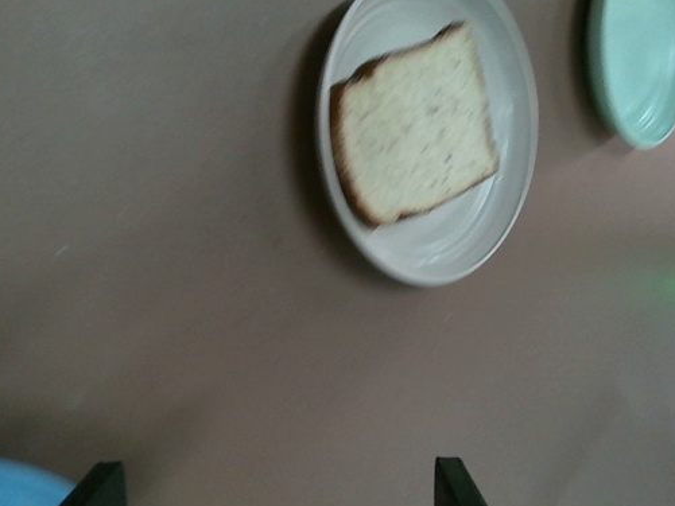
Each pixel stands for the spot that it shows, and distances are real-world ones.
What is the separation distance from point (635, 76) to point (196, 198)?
488 mm

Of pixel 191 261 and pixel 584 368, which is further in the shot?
pixel 584 368

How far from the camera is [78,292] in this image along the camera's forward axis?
0.24 m

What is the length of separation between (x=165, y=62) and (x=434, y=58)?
0.18 meters

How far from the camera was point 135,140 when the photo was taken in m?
0.25

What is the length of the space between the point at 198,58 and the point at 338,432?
0.806ft

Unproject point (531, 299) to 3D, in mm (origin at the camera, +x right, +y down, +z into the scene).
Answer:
(174, 42, 475)

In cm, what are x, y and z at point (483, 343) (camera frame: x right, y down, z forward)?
(12.1, 7.6, 43.7)

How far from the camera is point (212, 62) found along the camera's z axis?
27.2 centimetres

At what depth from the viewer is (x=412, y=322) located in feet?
1.26

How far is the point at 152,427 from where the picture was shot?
0.27 m

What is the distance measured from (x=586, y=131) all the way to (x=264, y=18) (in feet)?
1.16

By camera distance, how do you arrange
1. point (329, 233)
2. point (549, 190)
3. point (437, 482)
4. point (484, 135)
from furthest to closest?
point (549, 190) > point (484, 135) > point (329, 233) > point (437, 482)

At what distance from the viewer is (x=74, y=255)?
0.24m

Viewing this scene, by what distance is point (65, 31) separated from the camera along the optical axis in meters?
0.23

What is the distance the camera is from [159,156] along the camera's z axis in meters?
0.26

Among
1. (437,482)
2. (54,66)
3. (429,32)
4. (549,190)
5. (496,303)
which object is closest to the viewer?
(437,482)

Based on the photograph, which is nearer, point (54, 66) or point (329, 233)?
point (54, 66)

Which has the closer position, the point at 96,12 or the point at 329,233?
the point at 96,12

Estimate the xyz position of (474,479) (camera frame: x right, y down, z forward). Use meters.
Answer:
(0.119, 0.197, 0.448)

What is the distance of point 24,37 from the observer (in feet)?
0.72

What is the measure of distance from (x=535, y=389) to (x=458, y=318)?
144 mm

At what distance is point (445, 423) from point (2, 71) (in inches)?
14.60
